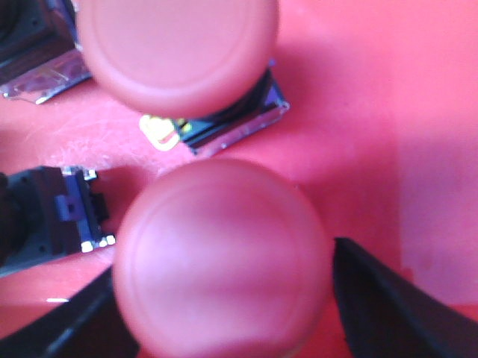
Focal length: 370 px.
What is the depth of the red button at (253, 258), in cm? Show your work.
True size: about 3.9 cm
Edge pixels: (114, 258), (331, 258)
Size in the image = 331 - 114 = 217 px
Distance from the camera = focal length * true size / size in the image = 370 * 3.9 / 217 = 6.6 cm
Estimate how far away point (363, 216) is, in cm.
13.6
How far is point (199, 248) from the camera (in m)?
0.062
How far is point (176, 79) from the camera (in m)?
0.065
